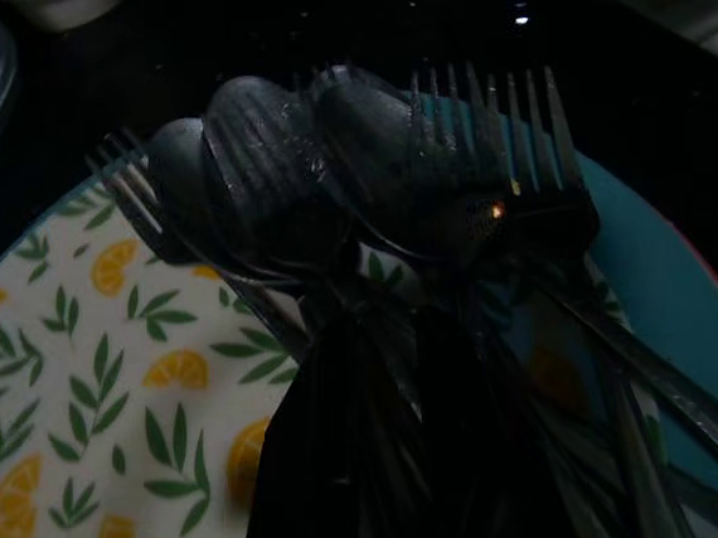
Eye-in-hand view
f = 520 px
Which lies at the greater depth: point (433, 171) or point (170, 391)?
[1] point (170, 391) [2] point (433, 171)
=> [1]
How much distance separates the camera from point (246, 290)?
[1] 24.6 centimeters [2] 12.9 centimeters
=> [2]
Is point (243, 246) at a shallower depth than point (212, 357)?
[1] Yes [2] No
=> [1]
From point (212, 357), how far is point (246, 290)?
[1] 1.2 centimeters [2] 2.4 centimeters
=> [2]
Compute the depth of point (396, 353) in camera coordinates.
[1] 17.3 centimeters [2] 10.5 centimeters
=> [2]
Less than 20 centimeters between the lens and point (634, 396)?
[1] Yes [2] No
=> [1]
